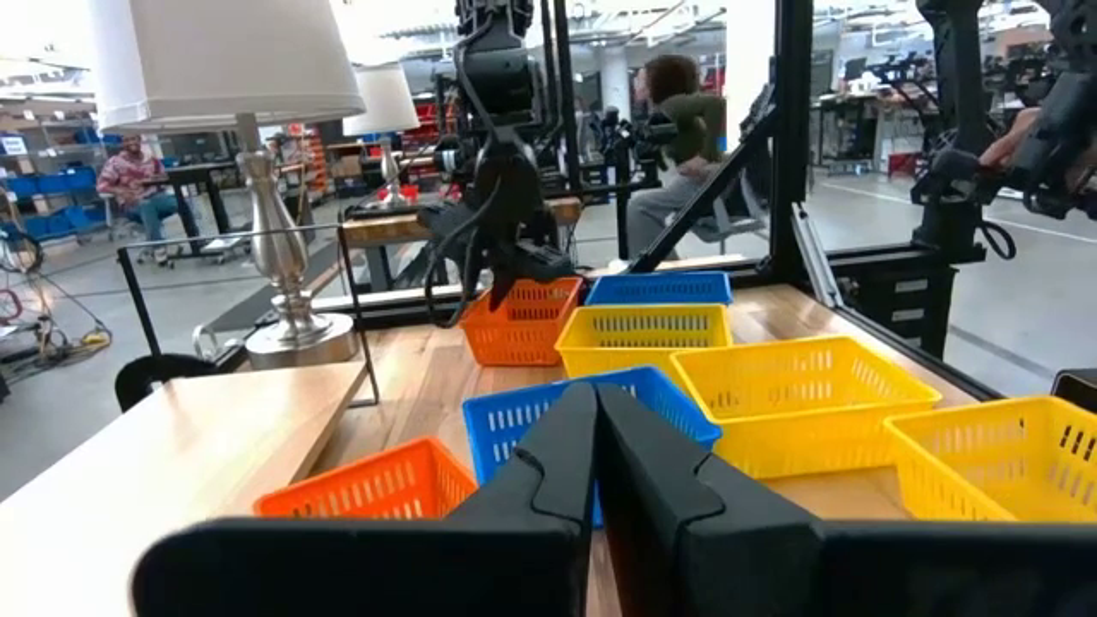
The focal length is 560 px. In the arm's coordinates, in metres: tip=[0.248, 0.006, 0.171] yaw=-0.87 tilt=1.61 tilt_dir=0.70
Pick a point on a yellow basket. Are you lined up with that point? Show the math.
Yellow basket: at (797, 396)
Going straight down, the gripper lands: below the image
Offset right in the image ≈ 0.185 m
Offset up in the image ≈ 0.341 m
Image right, in the arm's axes = (cos(yaw), sin(yaw)) = (cos(-0.87), sin(-0.87)) = (0.645, -0.764)
Image up, in the arm's axes = (-sin(yaw), cos(yaw)) = (0.764, 0.645)
Move = offset right × image right + offset up × image up = 0.185 × (0.645, -0.764) + 0.341 × (0.764, 0.645) = (0.380, 0.079) m
Target = tip + move = (0.248, 0.006) + (0.380, 0.079) = (0.628, 0.085) m
Length of the move = √(0.380² + 0.079²) = 0.388 m
Lined up (within 0.02 m)? 0.388 ≥ 0.02, so no
